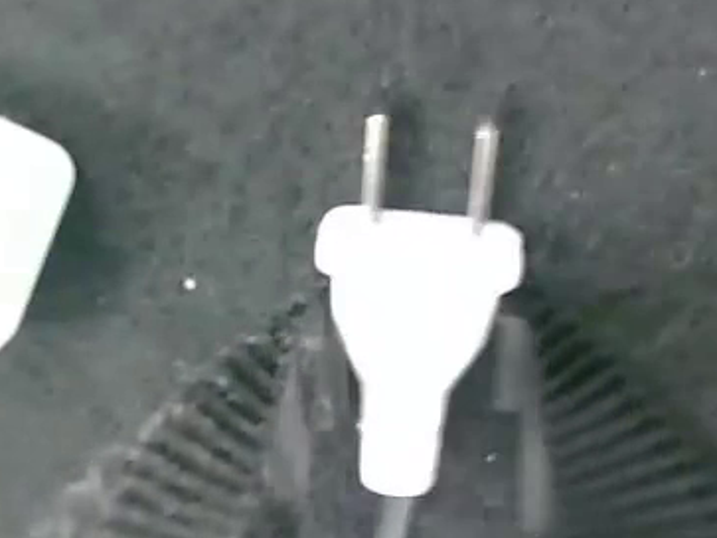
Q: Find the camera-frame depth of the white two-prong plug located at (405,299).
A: 110 mm
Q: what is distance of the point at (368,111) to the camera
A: 106 mm
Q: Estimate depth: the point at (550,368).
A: 104 mm
